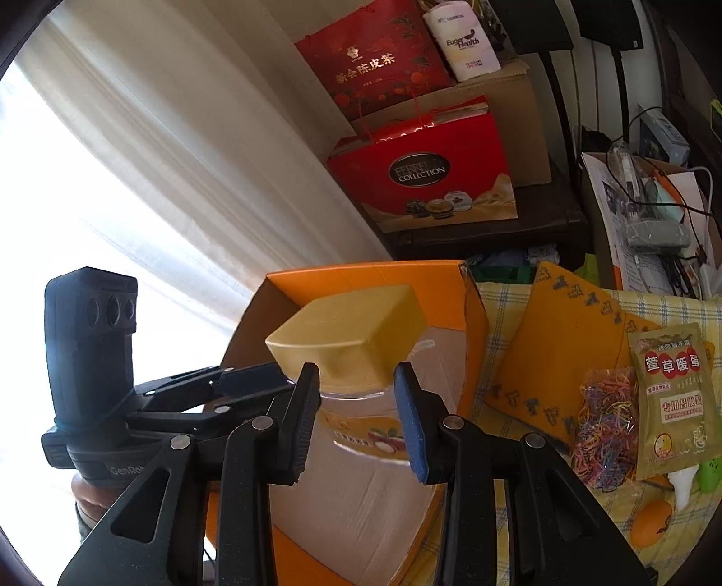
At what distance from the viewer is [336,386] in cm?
13.7

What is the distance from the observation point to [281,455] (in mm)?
69

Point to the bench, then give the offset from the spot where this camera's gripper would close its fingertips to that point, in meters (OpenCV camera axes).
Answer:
[497, 307], offset (0.136, -0.029, 0.111)

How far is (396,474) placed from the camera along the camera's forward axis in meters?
0.208

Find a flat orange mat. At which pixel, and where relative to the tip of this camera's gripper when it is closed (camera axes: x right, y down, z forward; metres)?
[555, 352], offset (0.150, 0.003, 0.036)

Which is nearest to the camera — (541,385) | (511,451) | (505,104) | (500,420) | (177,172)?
(511,451)

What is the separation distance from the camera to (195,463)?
61mm

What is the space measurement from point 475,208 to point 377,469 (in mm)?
488

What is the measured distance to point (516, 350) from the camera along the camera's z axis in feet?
0.613

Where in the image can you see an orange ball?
[650,523]

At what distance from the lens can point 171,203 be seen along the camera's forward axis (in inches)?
9.23

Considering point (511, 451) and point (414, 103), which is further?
point (414, 103)

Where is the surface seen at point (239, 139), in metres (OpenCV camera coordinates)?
(-0.155, -0.217, 0.308)

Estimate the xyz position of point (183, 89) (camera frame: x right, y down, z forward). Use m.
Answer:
(-0.217, -0.269, 0.226)

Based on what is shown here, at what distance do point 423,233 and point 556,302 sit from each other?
1.457 ft

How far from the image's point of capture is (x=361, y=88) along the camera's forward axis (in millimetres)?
407

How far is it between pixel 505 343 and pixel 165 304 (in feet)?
1.475

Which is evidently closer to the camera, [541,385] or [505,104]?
[541,385]

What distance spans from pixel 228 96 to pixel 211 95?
0.078 feet

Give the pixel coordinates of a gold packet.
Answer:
[677, 401]

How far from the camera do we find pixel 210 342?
1.428 feet
